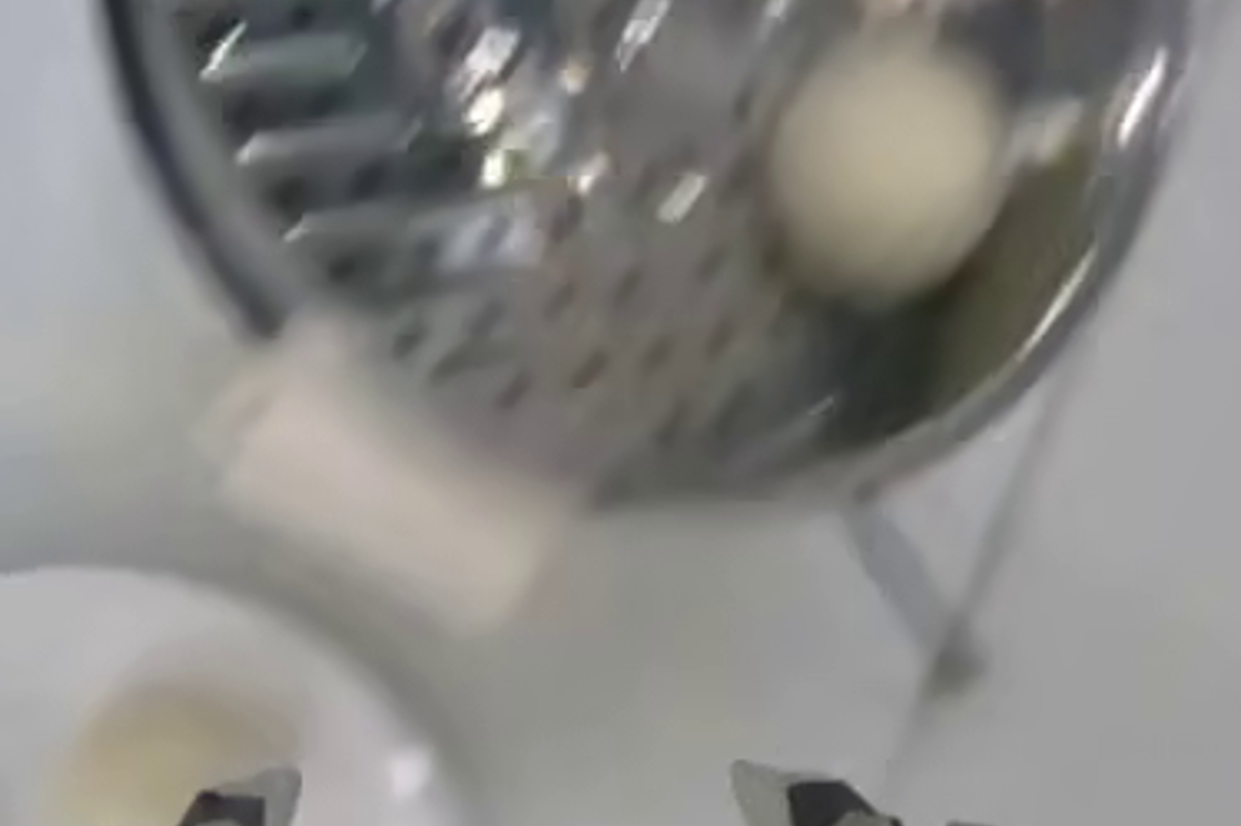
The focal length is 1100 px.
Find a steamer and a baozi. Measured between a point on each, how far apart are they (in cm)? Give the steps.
Steamer: pixel (399, 213), depth ~ 30.5 cm
Baozi: pixel (884, 164), depth ~ 31.6 cm
Gap across the image ~ 14.0 cm
Depth gap = 31.6 - 30.5 = 1.1 cm
Total distance = sqrt(gap across the image**2 + depth gap**2) = sqrt(14.0**2 + 1.1**2) = 14.0 cm
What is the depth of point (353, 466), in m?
0.257
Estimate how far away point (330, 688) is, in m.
0.441
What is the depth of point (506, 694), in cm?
47.9
